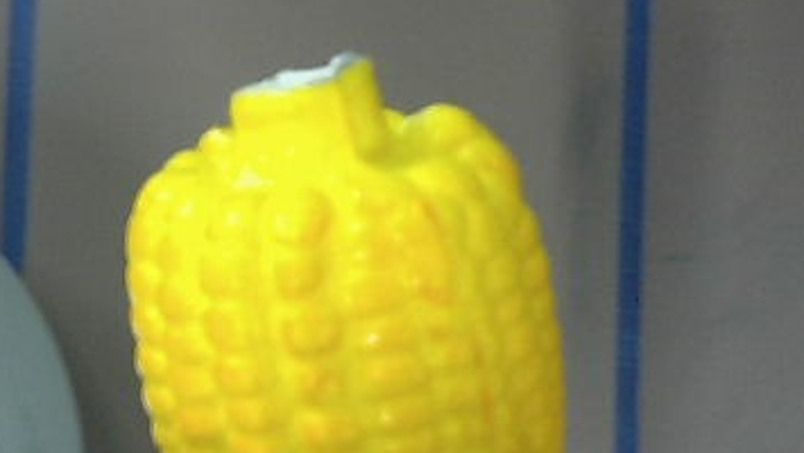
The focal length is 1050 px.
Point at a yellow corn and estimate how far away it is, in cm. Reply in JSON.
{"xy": [343, 286], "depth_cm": 9.9}
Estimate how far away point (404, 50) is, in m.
0.412
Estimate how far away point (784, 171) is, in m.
0.421
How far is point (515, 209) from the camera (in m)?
0.108
